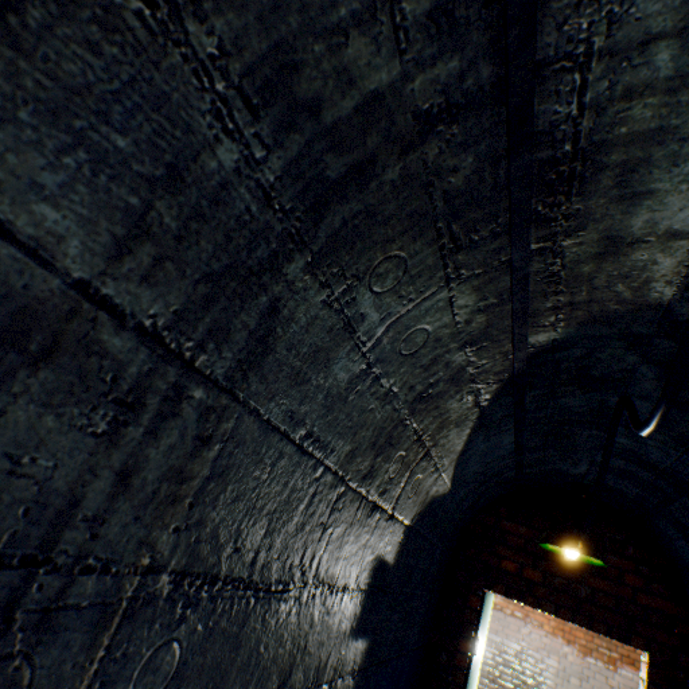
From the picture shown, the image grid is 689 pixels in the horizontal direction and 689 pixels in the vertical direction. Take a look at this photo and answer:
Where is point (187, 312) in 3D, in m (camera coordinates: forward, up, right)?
(0.71, 0.05, -0.26)

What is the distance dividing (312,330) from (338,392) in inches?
10.3

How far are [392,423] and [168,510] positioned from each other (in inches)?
37.0

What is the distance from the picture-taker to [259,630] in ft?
3.61

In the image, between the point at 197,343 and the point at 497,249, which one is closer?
the point at 197,343

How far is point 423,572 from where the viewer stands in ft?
9.14

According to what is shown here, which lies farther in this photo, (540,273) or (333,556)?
(333,556)

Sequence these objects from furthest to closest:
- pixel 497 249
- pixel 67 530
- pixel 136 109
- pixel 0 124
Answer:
1. pixel 497 249
2. pixel 67 530
3. pixel 136 109
4. pixel 0 124

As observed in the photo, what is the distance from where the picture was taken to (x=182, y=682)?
0.87 meters

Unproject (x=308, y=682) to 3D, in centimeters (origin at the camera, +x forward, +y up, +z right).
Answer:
(143, -115, -12)

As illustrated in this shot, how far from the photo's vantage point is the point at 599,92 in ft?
2.84

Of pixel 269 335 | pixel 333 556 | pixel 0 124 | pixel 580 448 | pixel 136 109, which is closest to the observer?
pixel 0 124

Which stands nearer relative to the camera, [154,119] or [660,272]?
[154,119]

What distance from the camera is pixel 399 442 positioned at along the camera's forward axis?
5.58 feet

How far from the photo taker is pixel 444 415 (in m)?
1.89

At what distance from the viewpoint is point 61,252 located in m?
0.53

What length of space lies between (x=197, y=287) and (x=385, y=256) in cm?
49

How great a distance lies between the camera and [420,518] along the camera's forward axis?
238cm

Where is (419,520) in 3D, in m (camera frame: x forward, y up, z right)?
(2.37, -0.98, 0.41)

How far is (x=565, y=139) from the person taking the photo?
95cm

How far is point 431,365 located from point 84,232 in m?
1.19

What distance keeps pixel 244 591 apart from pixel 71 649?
1.44ft

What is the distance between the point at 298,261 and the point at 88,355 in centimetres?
42
